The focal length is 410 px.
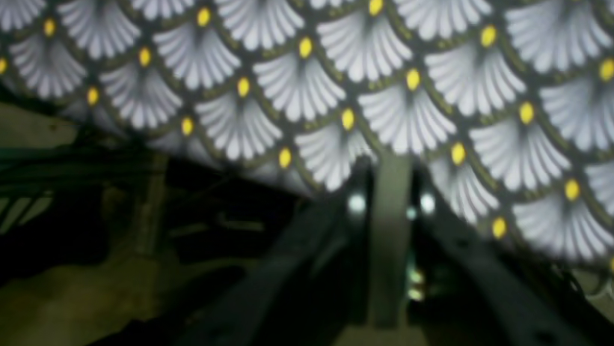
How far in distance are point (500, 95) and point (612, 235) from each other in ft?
0.193

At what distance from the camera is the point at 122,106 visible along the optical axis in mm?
170

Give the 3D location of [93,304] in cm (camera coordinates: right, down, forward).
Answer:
(-55.1, 34.9, 115.2)

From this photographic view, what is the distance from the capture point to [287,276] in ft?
0.248

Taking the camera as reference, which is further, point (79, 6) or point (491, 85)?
point (79, 6)

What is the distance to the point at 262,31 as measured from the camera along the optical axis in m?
0.152

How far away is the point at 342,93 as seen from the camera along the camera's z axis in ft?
0.472

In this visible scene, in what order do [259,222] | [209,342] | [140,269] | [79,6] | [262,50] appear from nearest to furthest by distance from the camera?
1. [209,342]
2. [262,50]
3. [79,6]
4. [259,222]
5. [140,269]

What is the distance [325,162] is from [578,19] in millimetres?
94

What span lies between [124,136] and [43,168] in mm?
654

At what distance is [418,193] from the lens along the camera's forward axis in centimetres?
9.7

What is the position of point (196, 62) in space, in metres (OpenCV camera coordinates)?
(-0.038, -0.039, 0.160)

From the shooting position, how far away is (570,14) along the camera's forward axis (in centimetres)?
12.0

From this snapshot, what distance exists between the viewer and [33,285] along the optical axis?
1.208 meters

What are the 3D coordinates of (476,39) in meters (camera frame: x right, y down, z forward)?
(0.056, -0.044, 0.130)

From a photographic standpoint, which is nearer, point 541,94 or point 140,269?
point 541,94

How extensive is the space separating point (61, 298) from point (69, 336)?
10.4 centimetres

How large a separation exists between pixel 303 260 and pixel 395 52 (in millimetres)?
88

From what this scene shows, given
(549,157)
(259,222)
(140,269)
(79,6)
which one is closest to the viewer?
(549,157)

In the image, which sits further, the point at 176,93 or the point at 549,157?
the point at 176,93

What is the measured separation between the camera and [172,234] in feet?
3.393

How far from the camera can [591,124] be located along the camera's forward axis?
0.119 m

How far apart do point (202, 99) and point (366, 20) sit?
6.5 cm
